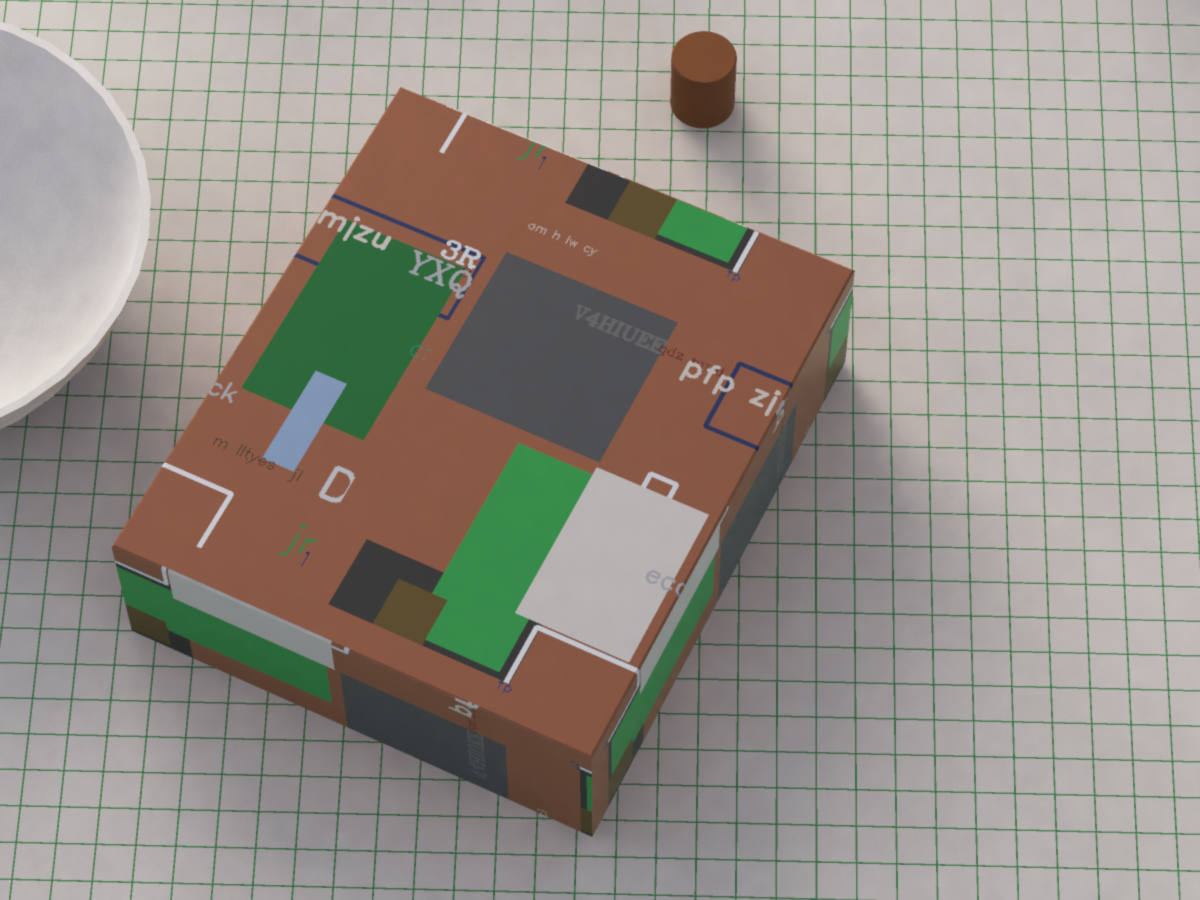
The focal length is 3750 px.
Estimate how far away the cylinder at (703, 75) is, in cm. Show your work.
Real span ~ 3.5 cm
Endpoints: (702, 127), (704, 31)
Apparent span = sqrt((704 - 702)**2 + (127 - 31)**2) = 96 px
Distance = focal length * real span / apparent span = 3750 * 3.5 / 96 = 136.7 cm
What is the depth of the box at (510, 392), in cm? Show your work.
Real span ~ 20.6 cm
Endpoints: (336, 721), (625, 178)
Apparent span = sqrt((625 - 336)**2 + (721 - 178)**2) = 615 px
Distance = focal length * real span / apparent span = 3750 * 20.6 / 615 = 125.6 cm
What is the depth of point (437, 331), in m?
1.227
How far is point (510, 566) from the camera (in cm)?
118.4
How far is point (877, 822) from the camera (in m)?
1.205
